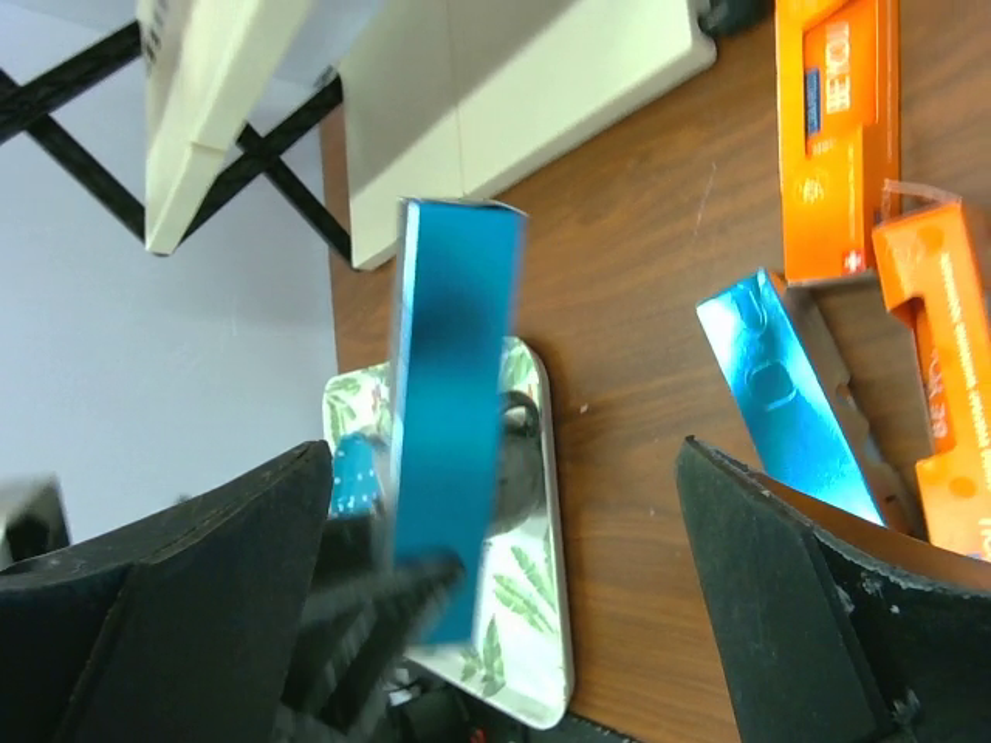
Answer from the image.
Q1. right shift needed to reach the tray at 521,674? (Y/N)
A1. Y

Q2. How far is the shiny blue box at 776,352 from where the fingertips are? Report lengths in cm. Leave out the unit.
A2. 17.5

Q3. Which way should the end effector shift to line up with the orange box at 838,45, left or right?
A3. right

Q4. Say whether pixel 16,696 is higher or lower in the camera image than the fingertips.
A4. lower

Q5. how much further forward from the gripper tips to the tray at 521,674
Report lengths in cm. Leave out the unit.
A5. 5.3

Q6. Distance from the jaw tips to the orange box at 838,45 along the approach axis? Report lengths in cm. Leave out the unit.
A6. 20.5

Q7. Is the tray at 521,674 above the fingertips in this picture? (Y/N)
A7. N

